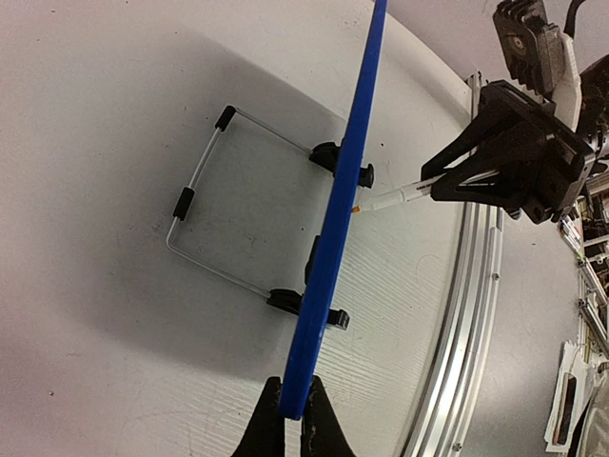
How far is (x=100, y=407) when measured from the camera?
0.184 metres

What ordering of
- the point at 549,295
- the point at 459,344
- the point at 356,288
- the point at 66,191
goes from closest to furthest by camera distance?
the point at 66,191 → the point at 356,288 → the point at 459,344 → the point at 549,295

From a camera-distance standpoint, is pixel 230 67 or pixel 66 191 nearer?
pixel 66 191

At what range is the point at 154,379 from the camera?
20.9cm

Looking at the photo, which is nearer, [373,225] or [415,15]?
[373,225]

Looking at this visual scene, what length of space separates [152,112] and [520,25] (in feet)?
0.972

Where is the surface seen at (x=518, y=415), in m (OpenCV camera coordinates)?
(0.356, 0.309, 0.371)

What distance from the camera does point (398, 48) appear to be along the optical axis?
503 mm

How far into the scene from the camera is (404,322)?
325mm

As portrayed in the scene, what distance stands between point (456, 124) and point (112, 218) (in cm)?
53.3

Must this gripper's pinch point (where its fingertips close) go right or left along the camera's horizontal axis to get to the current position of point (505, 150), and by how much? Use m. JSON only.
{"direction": "right", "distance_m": 0.128}

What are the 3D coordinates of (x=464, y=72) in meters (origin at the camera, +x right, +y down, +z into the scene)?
(0.376, -0.333, 0.603)

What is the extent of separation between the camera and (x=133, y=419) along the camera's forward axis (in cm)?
19.2

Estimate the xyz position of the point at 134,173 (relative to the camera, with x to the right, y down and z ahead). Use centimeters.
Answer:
(-13.7, -4.1, 25.0)

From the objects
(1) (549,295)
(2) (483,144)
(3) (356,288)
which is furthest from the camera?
(1) (549,295)

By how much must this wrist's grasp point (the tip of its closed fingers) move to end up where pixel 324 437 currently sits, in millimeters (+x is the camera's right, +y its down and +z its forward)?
(6, -4, -33)

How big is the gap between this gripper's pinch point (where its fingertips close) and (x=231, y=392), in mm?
169

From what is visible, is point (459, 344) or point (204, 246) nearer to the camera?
point (204, 246)

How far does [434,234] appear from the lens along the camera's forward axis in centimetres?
38.6

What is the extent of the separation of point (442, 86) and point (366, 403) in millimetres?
539

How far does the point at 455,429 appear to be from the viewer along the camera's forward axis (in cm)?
30.0

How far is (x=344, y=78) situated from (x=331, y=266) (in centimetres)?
39.8

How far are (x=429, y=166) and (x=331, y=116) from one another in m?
0.200

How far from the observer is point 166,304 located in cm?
23.2

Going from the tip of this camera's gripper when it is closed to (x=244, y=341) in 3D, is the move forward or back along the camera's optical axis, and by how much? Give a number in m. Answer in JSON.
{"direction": "forward", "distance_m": 0.155}

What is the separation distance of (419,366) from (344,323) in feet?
0.427

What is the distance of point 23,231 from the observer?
195 millimetres
